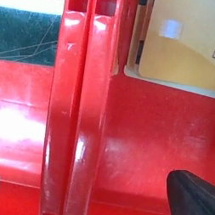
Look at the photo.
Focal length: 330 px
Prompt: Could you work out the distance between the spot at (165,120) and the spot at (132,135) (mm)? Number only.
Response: 22

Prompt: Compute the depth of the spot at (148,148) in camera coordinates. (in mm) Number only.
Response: 206

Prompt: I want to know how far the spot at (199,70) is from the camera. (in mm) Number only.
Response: 178

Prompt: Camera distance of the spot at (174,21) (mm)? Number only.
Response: 173

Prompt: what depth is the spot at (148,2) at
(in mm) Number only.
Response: 178

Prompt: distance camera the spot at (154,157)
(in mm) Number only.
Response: 207

